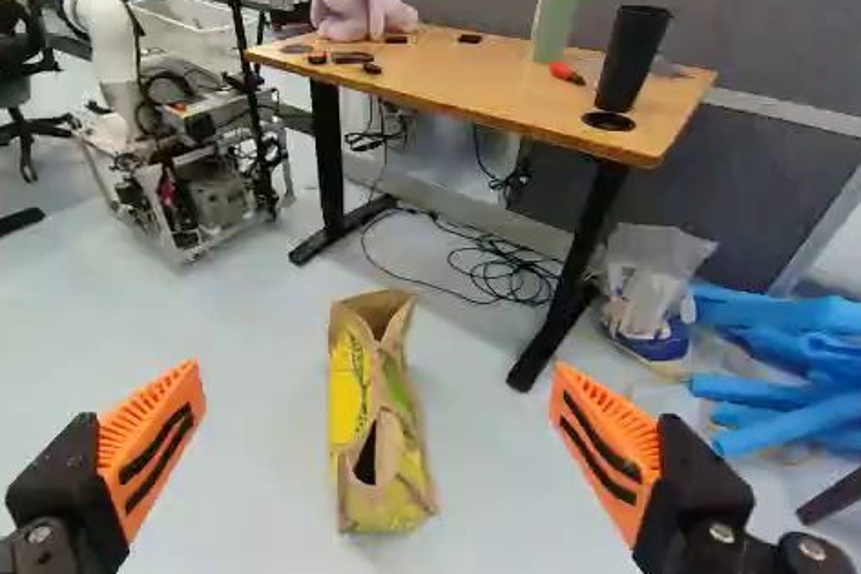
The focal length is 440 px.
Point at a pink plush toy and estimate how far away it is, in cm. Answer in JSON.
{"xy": [356, 6], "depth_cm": 118.4}
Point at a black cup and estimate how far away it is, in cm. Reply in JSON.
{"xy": [630, 57], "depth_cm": 76.2}
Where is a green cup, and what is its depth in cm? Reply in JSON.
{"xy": [557, 20], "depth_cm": 101.1}
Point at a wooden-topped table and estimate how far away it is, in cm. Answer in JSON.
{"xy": [506, 88], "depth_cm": 93.5}
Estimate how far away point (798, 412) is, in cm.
94.9
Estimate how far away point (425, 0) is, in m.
1.378
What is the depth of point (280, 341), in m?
1.315
